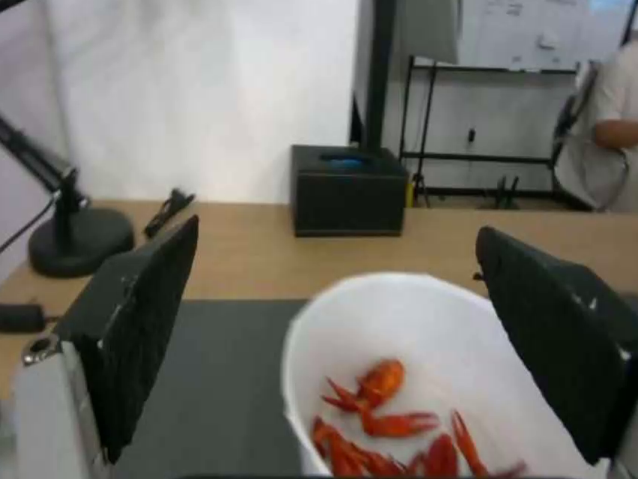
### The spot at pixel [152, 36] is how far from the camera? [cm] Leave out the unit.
64.1

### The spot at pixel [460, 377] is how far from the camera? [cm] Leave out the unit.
36.7

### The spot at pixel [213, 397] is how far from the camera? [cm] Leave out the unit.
37.5

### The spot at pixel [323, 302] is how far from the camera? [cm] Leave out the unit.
35.7

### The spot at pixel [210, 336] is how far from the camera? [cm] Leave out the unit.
44.4

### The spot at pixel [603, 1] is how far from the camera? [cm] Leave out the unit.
273.1

